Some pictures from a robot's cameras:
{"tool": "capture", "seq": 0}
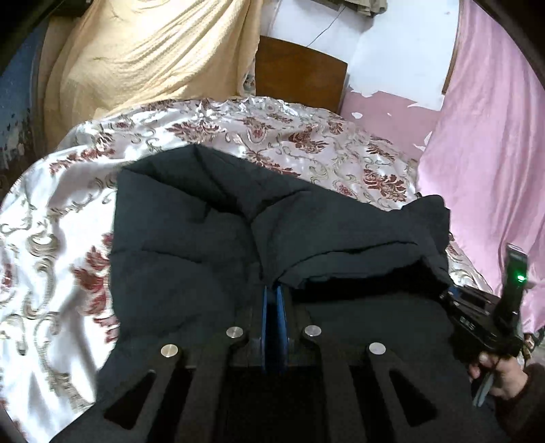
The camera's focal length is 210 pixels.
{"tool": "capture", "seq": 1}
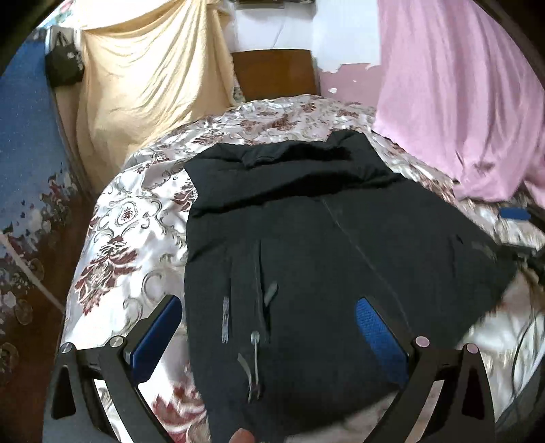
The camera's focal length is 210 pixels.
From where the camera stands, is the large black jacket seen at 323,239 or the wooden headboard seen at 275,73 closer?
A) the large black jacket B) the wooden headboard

A

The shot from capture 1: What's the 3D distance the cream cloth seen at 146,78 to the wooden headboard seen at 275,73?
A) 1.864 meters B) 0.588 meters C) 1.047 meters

C

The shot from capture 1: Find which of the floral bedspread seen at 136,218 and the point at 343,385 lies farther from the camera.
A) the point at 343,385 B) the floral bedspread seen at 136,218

B

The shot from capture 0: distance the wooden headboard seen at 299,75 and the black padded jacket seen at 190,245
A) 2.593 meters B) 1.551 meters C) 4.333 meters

B

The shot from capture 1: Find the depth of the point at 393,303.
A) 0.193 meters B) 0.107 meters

A

